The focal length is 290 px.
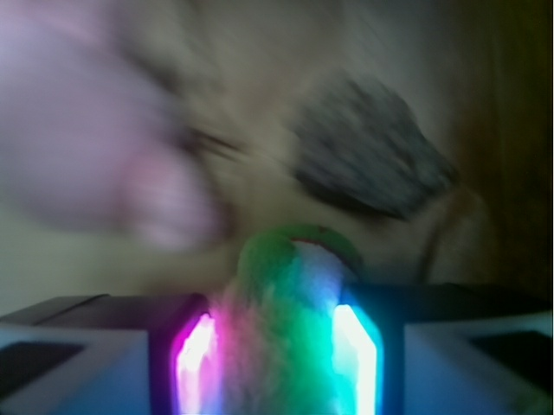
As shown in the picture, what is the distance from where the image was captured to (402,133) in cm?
6.8

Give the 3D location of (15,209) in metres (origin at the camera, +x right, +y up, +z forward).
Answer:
(-0.075, 0.001, 0.080)

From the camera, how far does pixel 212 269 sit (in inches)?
3.52

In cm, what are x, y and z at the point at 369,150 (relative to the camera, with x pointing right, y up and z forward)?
(2.5, 1.5, 6.8)

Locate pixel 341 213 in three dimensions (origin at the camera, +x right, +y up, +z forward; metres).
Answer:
(0.025, -0.001, 0.090)

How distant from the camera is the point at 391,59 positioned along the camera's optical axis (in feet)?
0.266

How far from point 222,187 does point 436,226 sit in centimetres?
7.1

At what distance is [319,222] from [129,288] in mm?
63

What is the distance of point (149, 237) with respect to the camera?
8.6cm

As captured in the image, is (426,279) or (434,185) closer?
(434,185)

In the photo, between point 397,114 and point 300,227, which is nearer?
point 397,114

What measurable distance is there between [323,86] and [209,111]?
0.112 feet

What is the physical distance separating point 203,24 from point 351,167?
0.054 meters

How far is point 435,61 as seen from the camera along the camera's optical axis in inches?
3.08

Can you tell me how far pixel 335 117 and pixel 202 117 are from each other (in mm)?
36

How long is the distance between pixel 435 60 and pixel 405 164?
0.126ft

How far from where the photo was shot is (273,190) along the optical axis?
88 millimetres

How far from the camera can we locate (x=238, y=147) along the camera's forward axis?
0.082 meters

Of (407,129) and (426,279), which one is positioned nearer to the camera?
(407,129)

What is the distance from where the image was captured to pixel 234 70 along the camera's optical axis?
0.254ft

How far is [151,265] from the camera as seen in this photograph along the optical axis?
0.287 feet
